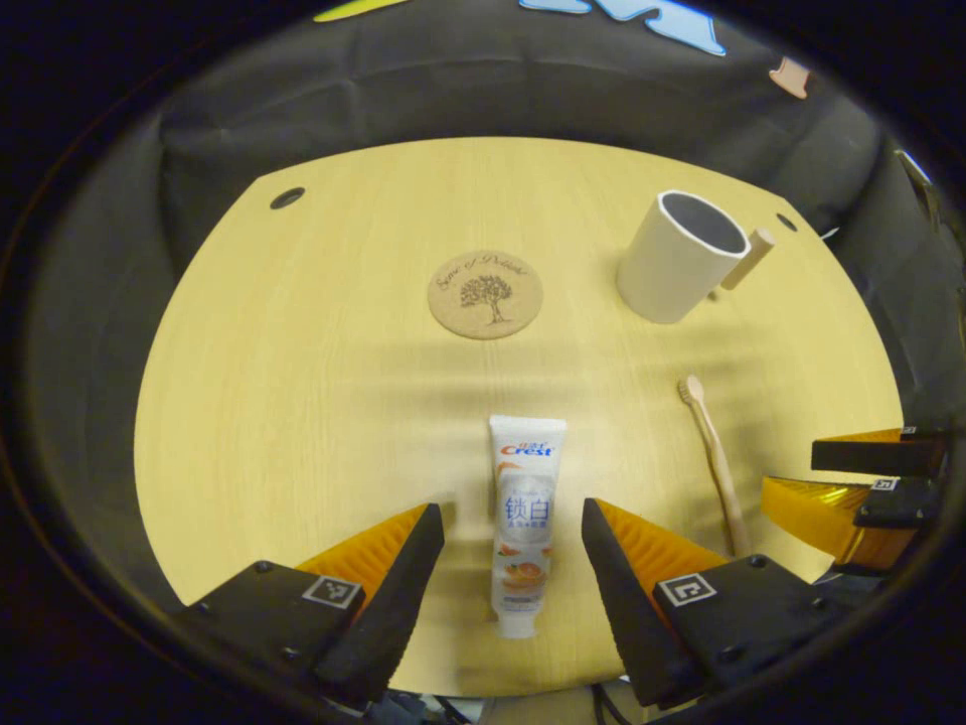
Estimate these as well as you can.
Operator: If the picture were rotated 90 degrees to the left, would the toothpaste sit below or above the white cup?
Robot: below
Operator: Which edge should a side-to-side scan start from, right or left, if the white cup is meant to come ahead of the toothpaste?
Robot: right
